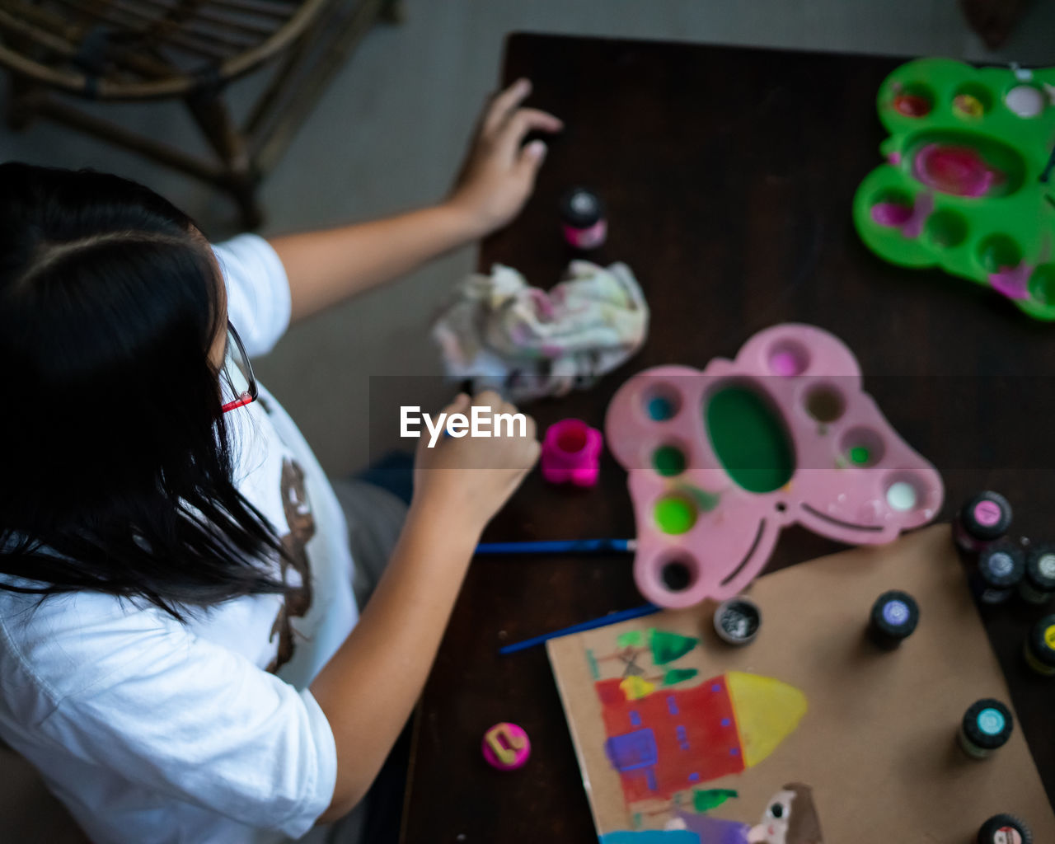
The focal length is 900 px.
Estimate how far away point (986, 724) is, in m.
0.597
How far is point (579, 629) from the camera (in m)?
0.667
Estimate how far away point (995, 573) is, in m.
0.641
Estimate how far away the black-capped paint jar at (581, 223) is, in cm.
80.8
